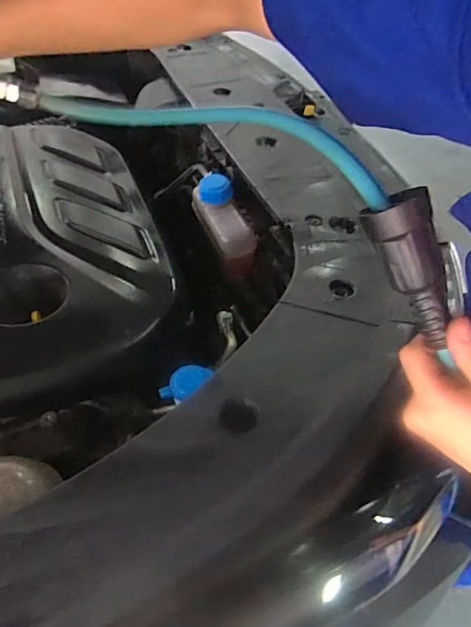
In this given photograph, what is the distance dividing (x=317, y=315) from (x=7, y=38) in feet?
1.32

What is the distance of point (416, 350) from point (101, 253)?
62.3 centimetres

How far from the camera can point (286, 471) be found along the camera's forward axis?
1.279 feet

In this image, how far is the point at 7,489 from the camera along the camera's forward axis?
441 millimetres

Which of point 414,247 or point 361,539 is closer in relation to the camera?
point 414,247

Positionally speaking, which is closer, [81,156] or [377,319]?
[377,319]

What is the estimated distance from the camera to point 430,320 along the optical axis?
11.49 inches

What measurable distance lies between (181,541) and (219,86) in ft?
3.30

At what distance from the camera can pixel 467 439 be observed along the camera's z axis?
296mm

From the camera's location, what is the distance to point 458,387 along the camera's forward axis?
29.0 cm

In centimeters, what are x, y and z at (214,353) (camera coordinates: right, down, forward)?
(-3.6, 7.0, 78.5)

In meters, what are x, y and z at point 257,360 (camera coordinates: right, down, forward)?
(0.023, 0.051, 0.492)

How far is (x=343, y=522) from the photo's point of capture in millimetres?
357

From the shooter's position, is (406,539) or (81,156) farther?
(81,156)

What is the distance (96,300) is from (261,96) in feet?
2.04

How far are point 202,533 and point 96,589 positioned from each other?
8.1cm

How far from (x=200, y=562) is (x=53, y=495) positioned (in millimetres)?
138

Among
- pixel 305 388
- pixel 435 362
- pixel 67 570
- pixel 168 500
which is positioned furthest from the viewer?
pixel 305 388

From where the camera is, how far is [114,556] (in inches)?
13.19

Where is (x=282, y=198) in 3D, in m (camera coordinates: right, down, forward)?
(0.079, -0.193, 0.756)

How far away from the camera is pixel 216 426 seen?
0.43 metres

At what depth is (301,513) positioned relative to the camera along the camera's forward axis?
355 millimetres

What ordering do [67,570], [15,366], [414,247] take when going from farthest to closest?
[15,366], [67,570], [414,247]
